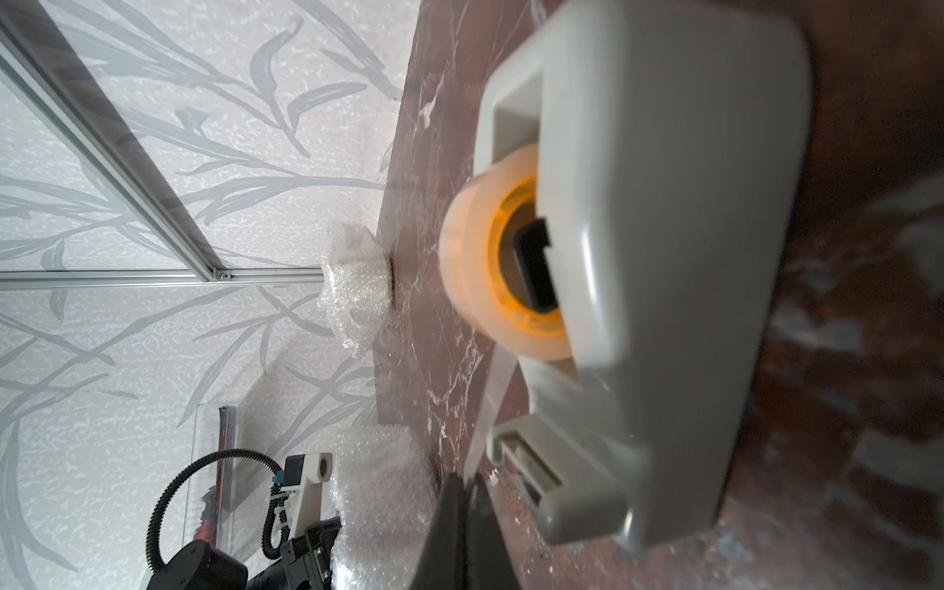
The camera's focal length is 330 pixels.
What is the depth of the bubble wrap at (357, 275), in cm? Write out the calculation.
Actual size ≈ 20.1 cm
Endpoints: (350, 353), (362, 226)
Size in the image = √((362 - 350)² + (353 - 226)²) = 128 px
Distance = focal length × actual size / size in the image = 330 × 20.1 / 128 = 51.8 cm
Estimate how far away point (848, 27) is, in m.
0.060
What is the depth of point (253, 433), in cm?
80.8
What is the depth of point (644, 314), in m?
0.063
